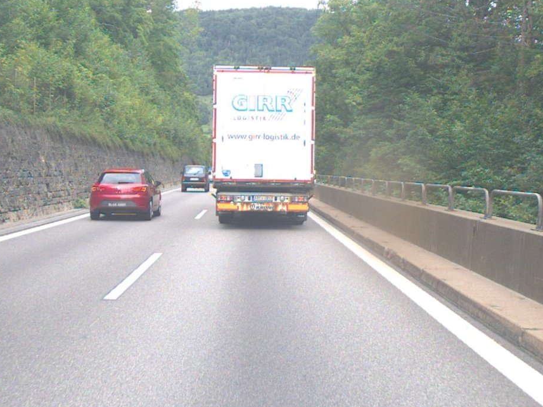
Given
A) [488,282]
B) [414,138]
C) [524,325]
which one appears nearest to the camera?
[524,325]

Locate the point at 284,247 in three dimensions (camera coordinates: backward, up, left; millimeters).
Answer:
(-18469, -807, -244)

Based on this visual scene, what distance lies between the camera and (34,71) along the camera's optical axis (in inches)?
1362

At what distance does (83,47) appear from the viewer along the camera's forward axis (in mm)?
47793

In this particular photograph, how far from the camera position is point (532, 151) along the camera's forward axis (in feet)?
94.9

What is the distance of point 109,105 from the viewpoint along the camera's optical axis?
159 feet

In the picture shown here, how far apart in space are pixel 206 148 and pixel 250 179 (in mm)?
1278

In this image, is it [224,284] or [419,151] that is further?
[419,151]

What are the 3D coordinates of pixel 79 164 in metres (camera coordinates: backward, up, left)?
(-35.82, 1.37, 7.17)

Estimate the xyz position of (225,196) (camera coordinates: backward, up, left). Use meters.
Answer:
(-23.52, 0.17, 1.13)

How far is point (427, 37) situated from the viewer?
51.7 m

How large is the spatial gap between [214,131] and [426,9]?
108 feet

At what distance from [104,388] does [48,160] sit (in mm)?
24921

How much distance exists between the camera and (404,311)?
1036 centimetres

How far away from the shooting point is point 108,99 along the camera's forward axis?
159ft

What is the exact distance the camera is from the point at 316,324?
9.41 m

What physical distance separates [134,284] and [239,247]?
6.02m

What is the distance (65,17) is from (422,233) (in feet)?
117

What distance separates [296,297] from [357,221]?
45.4 feet

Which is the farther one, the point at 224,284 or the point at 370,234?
the point at 370,234

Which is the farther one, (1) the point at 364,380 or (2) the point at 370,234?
(2) the point at 370,234

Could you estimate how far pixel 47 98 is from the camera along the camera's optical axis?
3409cm

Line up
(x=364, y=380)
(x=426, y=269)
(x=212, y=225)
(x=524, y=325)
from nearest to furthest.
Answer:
(x=364, y=380) → (x=524, y=325) → (x=426, y=269) → (x=212, y=225)
